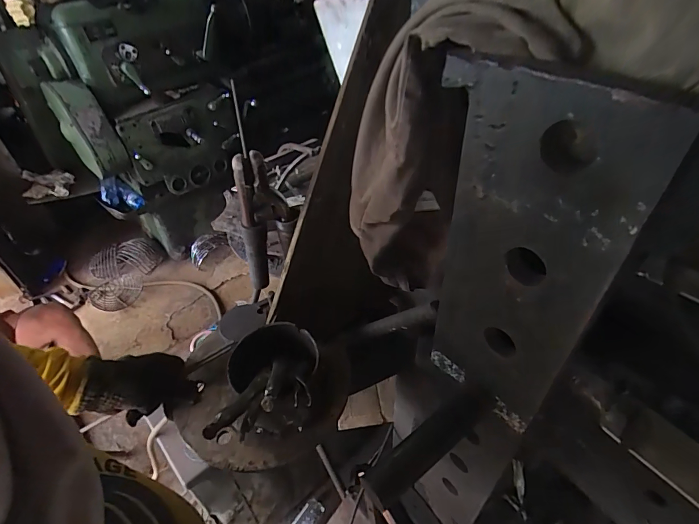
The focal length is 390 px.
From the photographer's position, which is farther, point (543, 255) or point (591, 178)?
point (543, 255)

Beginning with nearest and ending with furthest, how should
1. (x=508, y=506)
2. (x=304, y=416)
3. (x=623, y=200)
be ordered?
(x=623, y=200)
(x=304, y=416)
(x=508, y=506)

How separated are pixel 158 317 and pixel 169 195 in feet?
2.142

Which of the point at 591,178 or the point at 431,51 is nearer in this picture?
the point at 591,178

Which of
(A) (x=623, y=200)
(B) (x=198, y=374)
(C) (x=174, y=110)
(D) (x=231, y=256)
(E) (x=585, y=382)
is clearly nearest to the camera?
(A) (x=623, y=200)

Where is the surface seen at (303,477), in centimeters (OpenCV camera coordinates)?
(-13.0, 60.1, 106.2)

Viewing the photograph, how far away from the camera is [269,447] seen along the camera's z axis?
0.458 m

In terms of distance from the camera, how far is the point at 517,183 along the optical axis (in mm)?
269

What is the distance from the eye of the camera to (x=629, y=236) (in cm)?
23.0

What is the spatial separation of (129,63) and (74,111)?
28.7 centimetres

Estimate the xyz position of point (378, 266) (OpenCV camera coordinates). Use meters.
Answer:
(0.035, 0.006, 0.477)

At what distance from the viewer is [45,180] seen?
6.070ft

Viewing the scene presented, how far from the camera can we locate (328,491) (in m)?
1.189

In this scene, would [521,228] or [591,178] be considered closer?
[591,178]

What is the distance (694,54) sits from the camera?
206mm

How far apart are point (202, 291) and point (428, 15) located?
1783mm

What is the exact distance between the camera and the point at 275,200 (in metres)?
0.541

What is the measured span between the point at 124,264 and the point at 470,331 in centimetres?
206.6

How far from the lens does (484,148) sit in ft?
0.905

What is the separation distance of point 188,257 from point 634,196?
210.9cm

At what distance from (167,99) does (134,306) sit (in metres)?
0.964

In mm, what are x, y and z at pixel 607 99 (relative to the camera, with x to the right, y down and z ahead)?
(130, -82, 206)

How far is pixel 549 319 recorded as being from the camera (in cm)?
30.1
